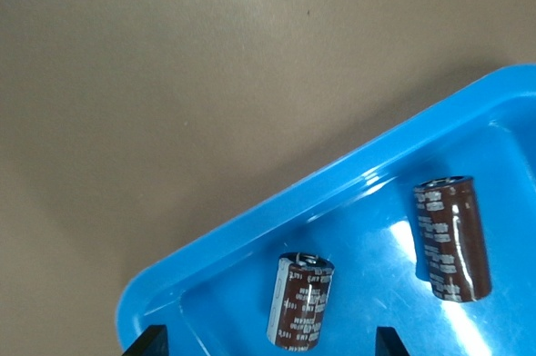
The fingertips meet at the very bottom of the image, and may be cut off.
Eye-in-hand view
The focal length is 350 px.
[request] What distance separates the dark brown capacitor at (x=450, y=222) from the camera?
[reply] 17.1 cm.
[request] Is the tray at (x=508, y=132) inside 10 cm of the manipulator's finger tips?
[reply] No.
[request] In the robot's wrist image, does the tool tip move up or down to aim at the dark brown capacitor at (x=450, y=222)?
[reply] Up.
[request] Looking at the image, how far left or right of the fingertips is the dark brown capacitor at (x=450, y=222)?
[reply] Right 8.6 cm.
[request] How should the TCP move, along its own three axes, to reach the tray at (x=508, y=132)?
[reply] Right 12.5 cm / up 10.3 cm / forward 3.2 cm.
